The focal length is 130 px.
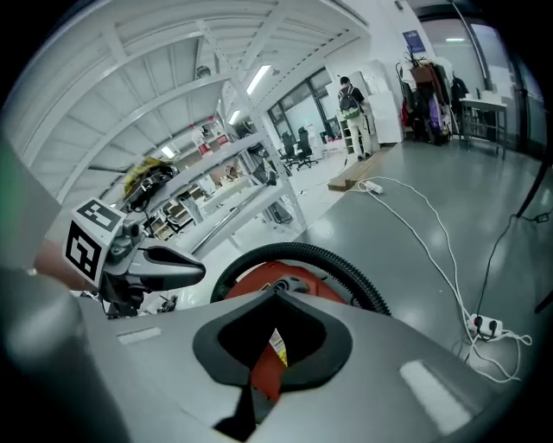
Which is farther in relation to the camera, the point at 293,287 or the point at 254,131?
the point at 254,131

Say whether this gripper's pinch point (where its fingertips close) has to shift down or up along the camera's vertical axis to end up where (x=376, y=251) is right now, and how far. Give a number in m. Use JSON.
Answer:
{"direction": "down", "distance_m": 0.094}

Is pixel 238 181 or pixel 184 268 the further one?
pixel 238 181

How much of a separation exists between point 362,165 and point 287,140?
2.963 metres

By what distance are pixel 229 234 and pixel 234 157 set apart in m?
0.815

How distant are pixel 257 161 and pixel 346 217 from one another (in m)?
1.046

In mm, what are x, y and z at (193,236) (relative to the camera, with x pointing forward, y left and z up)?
(914, 656, -99)

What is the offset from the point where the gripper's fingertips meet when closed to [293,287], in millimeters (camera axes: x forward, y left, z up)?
(76, -32, -42)

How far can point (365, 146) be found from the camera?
209.2 cm

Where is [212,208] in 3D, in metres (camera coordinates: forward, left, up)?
(1.256, 0.658, 0.155)

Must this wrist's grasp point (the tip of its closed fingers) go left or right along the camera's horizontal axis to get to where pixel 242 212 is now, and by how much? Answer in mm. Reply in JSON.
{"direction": "left", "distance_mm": 214}

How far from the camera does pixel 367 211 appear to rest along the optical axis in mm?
834

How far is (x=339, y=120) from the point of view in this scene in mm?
2494

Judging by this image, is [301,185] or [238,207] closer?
[238,207]

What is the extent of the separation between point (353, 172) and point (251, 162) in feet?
4.906

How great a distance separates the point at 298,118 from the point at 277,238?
5.086 meters

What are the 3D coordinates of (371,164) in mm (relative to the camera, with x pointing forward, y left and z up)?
(1607, -1436, 894)

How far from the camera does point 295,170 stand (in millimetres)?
3935

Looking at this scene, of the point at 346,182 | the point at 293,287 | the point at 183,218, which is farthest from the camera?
the point at 183,218

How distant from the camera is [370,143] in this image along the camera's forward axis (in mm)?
2041

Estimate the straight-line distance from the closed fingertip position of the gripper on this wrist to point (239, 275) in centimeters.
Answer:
22.2

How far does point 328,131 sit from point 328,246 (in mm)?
4438

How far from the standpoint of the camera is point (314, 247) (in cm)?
24.3

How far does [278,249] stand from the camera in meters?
0.276

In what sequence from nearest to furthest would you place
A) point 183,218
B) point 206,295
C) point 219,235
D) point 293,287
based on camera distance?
point 293,287, point 219,235, point 206,295, point 183,218

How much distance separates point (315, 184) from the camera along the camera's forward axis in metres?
2.385

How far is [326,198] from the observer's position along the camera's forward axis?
1833 millimetres
